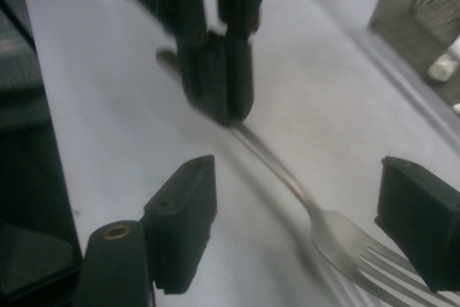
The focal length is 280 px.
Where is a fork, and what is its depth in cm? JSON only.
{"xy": [357, 255], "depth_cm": 14.1}
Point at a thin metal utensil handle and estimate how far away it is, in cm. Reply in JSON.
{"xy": [243, 132], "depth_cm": 17.7}
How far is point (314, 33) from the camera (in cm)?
23.2
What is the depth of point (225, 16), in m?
0.130
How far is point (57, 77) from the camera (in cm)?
18.3
